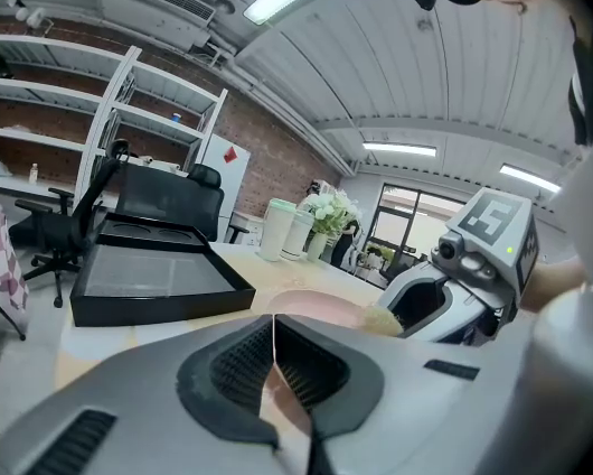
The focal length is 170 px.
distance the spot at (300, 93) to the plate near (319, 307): 3.06 metres.
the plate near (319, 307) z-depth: 0.31 metres.
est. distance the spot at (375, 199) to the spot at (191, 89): 4.19 metres.
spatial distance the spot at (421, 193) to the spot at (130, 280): 4.82 metres.
